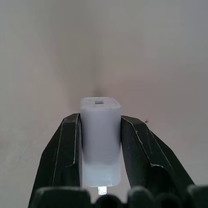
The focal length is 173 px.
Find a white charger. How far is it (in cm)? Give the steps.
Pixel: (100, 138)
Edge pixels: (100, 97), (100, 186)
Size in pixels = 186 - 97 = 89 px
Real size ~ 5.1 cm
Distance = focal length * real size / size in pixels = 173 * 5.1 / 89 = 9.9 cm
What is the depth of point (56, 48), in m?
0.141
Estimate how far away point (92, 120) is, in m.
0.089
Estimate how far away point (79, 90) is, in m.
0.145
